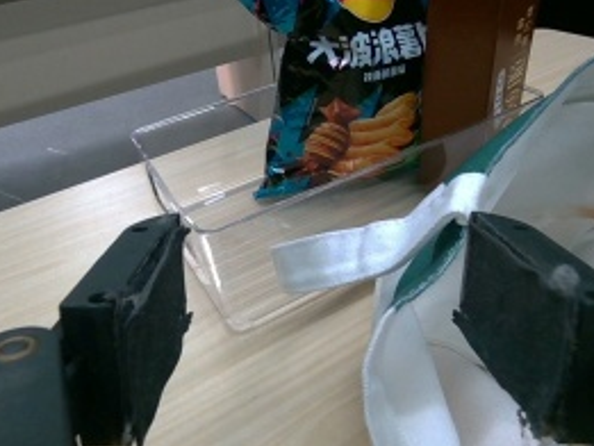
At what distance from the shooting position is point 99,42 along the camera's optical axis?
142.7 cm

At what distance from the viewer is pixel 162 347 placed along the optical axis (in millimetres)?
79

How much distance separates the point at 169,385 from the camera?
11.02 inches

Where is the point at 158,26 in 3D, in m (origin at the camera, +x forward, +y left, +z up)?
(1.487, 0.426, 0.603)

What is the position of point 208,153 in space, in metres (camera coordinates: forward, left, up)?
(0.461, 0.083, 0.065)

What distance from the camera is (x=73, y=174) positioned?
1832 millimetres

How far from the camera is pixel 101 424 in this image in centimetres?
6.7

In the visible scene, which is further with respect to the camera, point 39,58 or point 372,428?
point 39,58

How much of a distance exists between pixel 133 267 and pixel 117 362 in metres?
0.015

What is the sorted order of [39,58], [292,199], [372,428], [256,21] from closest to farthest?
1. [372,428]
2. [292,199]
3. [39,58]
4. [256,21]

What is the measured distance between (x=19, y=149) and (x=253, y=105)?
6.521ft

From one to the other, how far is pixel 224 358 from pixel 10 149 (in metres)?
2.130

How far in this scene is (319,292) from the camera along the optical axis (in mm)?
327

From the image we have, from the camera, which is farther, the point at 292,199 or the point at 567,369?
the point at 292,199

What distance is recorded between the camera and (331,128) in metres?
0.350

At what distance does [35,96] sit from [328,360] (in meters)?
1.448

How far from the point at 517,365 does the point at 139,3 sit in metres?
1.584

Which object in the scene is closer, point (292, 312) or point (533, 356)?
point (533, 356)

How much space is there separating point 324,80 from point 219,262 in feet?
0.470

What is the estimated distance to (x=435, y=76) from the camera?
0.327 metres

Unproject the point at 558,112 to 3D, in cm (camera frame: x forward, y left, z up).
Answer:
(25.6, -13.5, 5.7)

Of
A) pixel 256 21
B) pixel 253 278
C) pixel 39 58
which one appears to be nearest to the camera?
pixel 253 278

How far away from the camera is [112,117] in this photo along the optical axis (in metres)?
2.223
